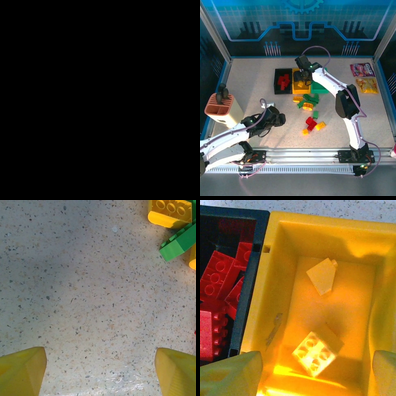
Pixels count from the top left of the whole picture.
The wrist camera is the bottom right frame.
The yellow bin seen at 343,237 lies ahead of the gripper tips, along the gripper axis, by 8 cm.
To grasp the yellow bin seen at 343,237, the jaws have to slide right.
